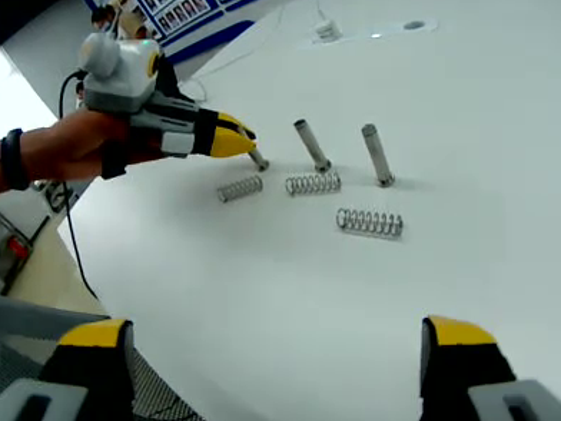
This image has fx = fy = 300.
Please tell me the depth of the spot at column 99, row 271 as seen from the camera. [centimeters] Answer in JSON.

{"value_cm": 37.1}

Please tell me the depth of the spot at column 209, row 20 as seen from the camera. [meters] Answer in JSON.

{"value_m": 2.638}

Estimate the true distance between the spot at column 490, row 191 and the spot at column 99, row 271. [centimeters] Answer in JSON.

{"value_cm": 46.5}

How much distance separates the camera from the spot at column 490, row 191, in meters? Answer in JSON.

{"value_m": 0.187}

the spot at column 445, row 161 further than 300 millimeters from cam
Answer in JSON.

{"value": false}

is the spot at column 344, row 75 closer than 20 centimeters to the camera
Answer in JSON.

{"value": false}

